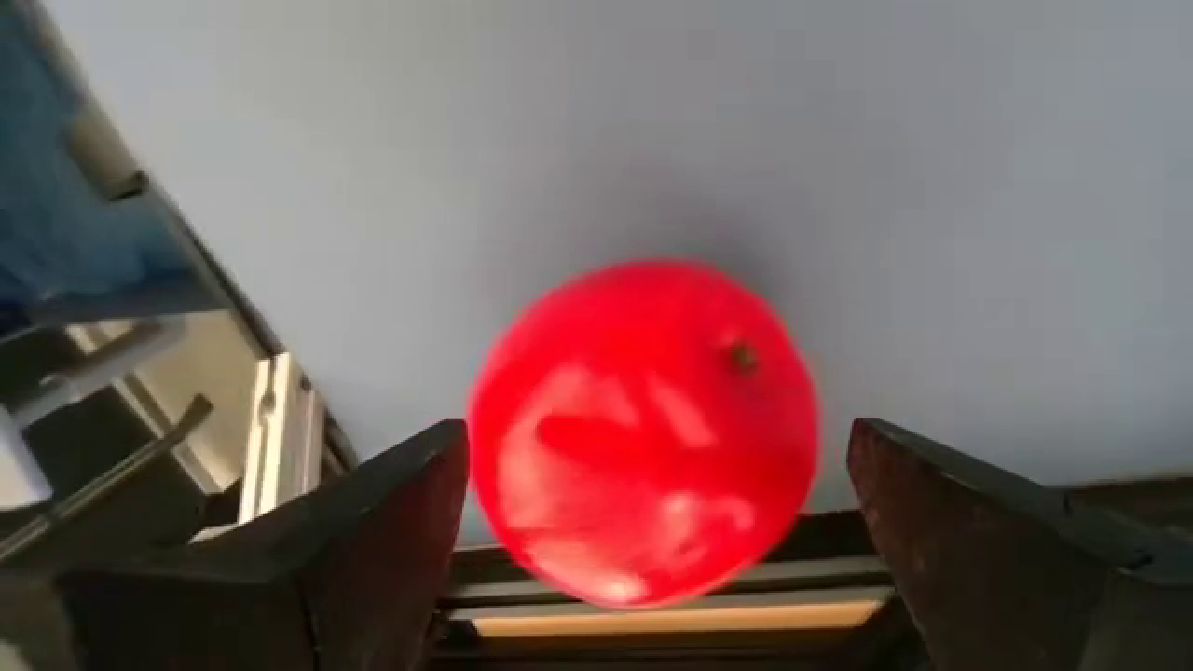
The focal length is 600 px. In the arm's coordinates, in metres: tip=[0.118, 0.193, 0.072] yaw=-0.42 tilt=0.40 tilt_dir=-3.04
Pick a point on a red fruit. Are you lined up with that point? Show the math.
Red fruit: pixel (644, 409)
Going straight down, the gripper lands at: (677, 391)
Gap right in the image ≈ -0.006 m
Gap up in the image ≈ -0.004 m
Image right, in the arm's axes = (cos(yaw), sin(yaw)) = (cos(-0.42), sin(-0.42)) = (0.913, -0.408)
Image up, in the arm's axes = (-sin(yaw), cos(yaw)) = (0.408, 0.913)
Move = gap right × image right + gap up × image up = -0.006 × (0.913, -0.408) + (-0.004) × (0.408, 0.913) = (-0.007, -0.001) m
Goal = tip + move = (0.118, 0.193) + (-0.007, -0.001) = (0.111, 0.192) m
Distance to move = √((-0.007)² + (-0.001)²) = 0.007 m
Lined up (within 0.02 m)? 0.007 < 0.02, so yes
